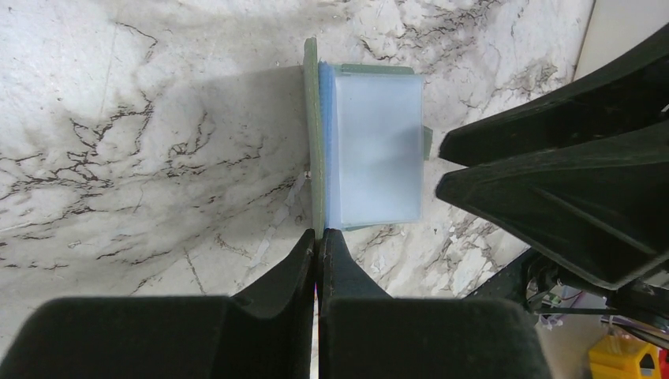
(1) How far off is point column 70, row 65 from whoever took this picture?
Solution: 13.0 cm.
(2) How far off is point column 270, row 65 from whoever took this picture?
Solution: 17.9 cm.
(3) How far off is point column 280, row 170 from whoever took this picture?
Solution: 19.4 cm.
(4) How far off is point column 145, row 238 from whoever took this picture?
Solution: 15.8 cm.
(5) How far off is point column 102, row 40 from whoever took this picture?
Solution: 13.5 cm.
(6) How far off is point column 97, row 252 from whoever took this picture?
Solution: 14.7 cm.
